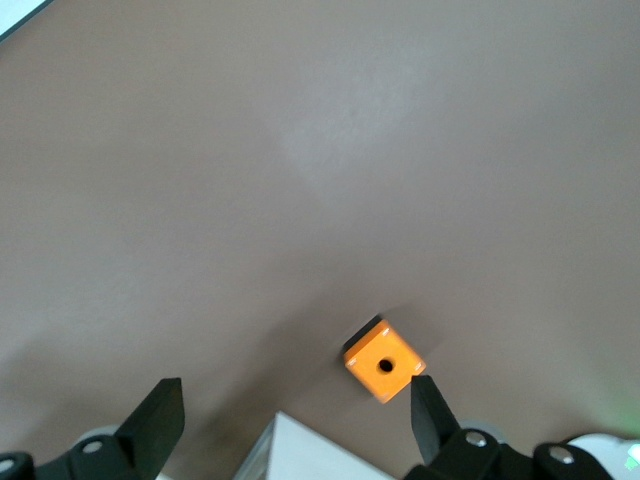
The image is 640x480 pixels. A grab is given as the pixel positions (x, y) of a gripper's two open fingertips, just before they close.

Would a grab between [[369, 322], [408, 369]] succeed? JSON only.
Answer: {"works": true}

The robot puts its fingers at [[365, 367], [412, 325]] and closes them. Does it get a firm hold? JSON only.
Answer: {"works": false, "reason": "finger_hits_object"}

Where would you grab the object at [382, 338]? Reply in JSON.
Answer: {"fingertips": [[364, 327], [408, 369]]}

